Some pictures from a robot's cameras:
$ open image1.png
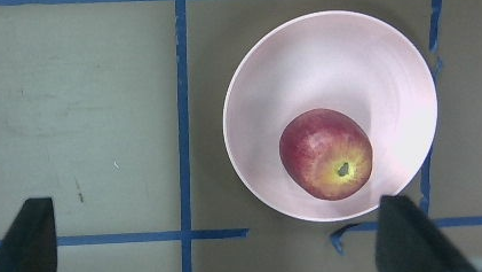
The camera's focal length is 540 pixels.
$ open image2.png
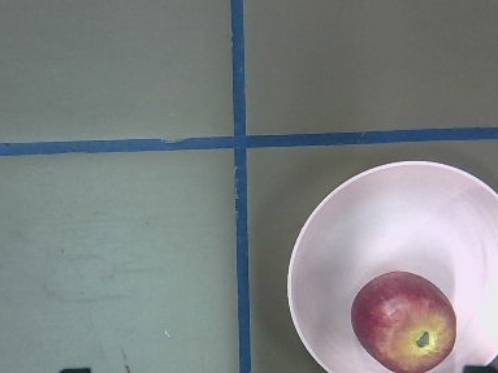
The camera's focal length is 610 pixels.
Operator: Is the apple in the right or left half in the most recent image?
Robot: right
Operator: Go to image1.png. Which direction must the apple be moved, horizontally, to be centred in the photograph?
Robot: left
